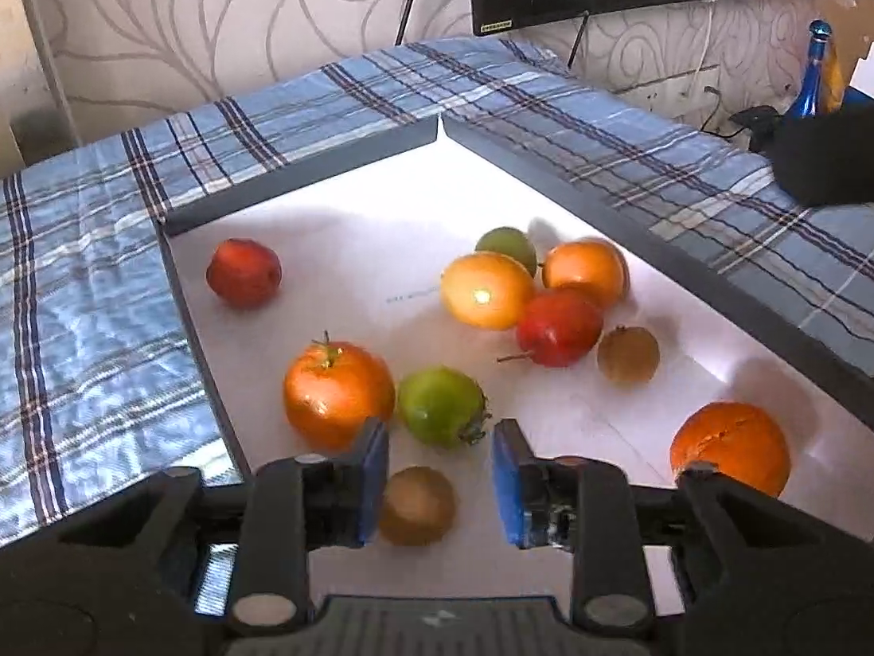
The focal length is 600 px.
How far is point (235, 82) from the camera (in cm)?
60.1
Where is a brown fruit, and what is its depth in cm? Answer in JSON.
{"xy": [418, 504], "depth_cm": 17.4}
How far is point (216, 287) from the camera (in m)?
0.26
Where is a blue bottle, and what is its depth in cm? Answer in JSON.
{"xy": [821, 33], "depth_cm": 89.7}
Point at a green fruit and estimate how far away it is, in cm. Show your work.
Location: (440, 404)
Edges: (398, 406), (485, 406)
Size in pixels = 485 - 398 = 87 px
Actual size ≈ 2.9 cm
Distance from the camera = focal length * actual size / size in pixels = 600 * 2.9 / 87 = 20.0 cm
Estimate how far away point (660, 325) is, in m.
0.23
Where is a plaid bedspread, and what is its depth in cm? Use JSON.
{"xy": [2, 367], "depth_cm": 26.0}
